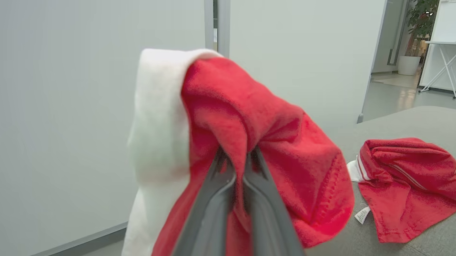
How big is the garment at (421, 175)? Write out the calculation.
Physical size ≈ 15.3 cm
Endpoints: (366, 200), (455, 161)
Size in pixels = √((455 - 366)² + (200 - 161)²) = 97 px
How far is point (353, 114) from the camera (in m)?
1.307
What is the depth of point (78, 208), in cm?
63.2
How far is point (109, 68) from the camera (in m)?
0.575
